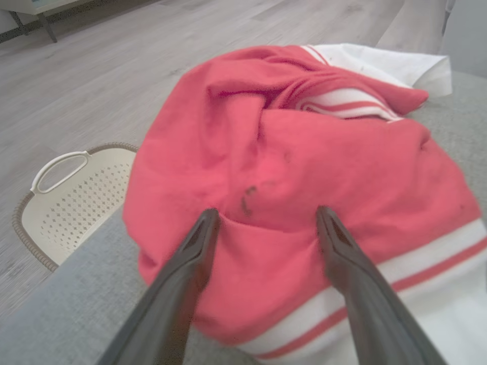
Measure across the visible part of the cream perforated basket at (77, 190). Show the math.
Actual span ≈ 23.4 cm
Edge pixels: (23, 243), (125, 144)
Span in the image = √((125 - 23)² + (243 - 144)²) = 142 px
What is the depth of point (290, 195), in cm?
9.6
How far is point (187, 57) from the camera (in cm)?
109.1
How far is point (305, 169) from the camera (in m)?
0.097
